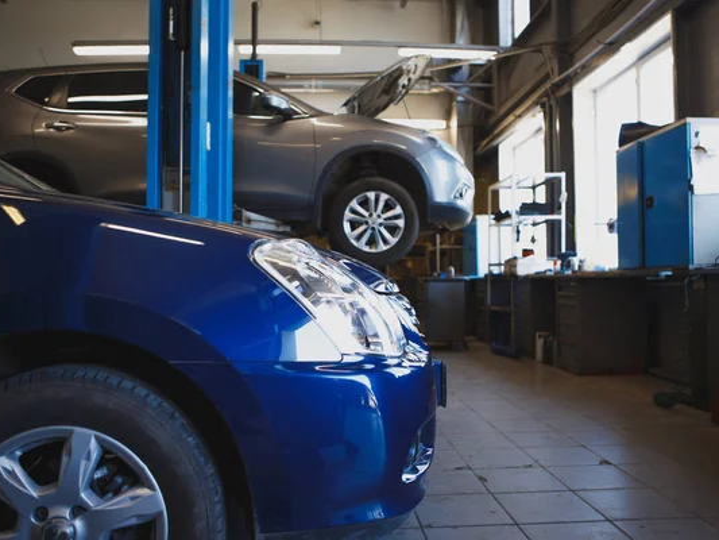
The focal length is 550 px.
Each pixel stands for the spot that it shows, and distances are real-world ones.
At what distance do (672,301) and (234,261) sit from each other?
487 centimetres

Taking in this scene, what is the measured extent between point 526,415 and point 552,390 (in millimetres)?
940

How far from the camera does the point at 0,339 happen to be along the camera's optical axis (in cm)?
112

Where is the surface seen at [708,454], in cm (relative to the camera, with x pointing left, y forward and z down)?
(-176, 278, 93)

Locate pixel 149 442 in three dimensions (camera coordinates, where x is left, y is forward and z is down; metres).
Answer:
(0.40, 1.04, 0.33)

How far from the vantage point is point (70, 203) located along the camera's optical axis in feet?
3.83

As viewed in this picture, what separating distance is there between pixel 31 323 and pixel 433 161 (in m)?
3.61

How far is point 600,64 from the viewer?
666 cm

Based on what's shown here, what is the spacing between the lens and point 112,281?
107cm

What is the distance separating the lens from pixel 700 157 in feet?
11.8

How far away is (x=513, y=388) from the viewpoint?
4.56 m

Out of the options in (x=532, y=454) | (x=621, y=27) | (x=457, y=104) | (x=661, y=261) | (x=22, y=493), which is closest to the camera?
(x=22, y=493)

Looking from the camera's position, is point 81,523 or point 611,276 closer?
point 81,523

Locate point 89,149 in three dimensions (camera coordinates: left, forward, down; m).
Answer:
(1.92, 3.84, -0.86)

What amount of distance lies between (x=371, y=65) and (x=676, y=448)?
8.93m

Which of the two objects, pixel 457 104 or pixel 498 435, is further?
pixel 457 104

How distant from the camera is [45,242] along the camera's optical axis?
3.57 ft

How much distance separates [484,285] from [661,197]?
4102 millimetres

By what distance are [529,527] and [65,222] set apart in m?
1.76

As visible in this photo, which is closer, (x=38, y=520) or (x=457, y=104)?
(x=38, y=520)

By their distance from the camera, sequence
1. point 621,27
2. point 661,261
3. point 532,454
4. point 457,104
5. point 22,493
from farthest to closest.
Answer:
point 457,104
point 621,27
point 661,261
point 532,454
point 22,493

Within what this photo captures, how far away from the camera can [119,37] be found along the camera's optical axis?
9.64m

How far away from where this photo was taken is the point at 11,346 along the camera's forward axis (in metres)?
1.14
